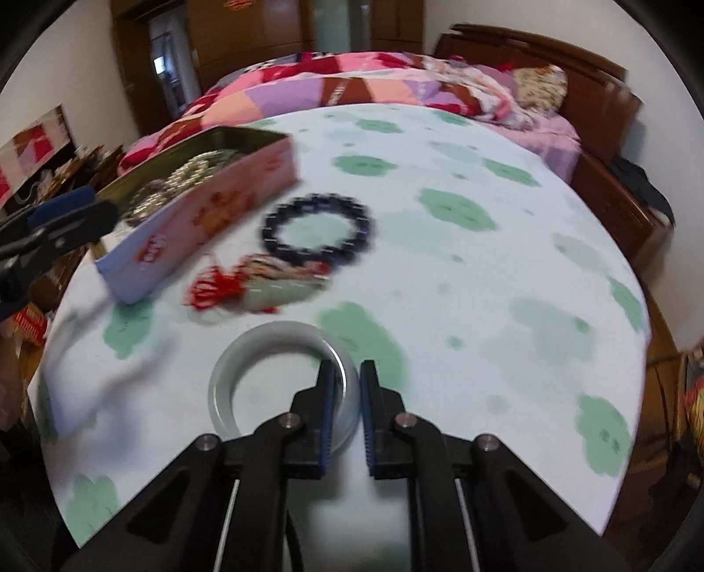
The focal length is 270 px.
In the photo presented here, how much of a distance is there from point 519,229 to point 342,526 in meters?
0.233

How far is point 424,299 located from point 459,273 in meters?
0.034

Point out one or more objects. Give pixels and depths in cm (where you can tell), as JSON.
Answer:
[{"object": "pale jade bangle", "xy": [225, 387]}, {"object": "tin", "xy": [211, 211], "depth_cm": 18.2}]

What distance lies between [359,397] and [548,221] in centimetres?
22.6

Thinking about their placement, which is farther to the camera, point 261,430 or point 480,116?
point 480,116

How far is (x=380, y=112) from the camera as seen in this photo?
0.343m

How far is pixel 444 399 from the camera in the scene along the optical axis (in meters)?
0.116

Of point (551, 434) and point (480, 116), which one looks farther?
point (480, 116)

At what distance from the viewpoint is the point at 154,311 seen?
154mm

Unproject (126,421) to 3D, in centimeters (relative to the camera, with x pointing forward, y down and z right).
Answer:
(10.7, 7.0, -12.6)

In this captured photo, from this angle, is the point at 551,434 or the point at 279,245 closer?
the point at 551,434

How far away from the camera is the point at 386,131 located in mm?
297

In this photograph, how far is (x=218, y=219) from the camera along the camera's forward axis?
0.191 meters

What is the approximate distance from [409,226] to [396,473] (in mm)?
165

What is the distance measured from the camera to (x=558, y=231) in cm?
17.9

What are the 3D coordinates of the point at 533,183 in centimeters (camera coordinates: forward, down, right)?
(22.3, -13.0, 21.0)

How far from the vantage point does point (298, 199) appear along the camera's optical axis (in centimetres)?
20.3

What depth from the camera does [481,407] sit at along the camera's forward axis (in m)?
0.111
